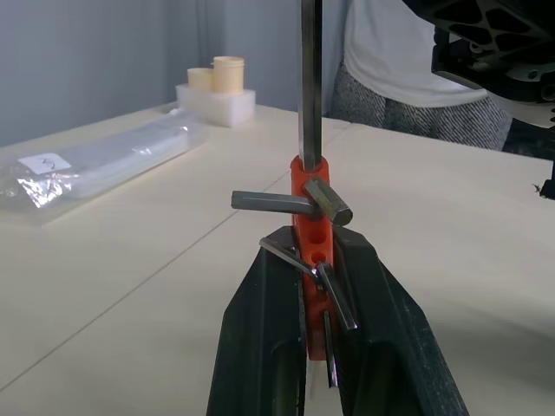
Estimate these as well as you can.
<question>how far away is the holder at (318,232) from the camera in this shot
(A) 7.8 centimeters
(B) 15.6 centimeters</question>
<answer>(A) 7.8 centimeters</answer>
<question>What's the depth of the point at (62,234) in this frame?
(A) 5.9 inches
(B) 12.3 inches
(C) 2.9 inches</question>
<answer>(B) 12.3 inches</answer>
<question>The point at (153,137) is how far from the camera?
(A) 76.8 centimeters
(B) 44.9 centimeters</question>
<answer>(B) 44.9 centimeters</answer>
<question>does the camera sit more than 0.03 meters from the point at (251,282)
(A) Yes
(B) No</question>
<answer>(A) Yes</answer>
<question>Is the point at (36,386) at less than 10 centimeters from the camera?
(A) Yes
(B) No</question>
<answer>(B) No</answer>
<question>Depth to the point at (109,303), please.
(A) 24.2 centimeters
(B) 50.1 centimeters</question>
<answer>(A) 24.2 centimeters</answer>
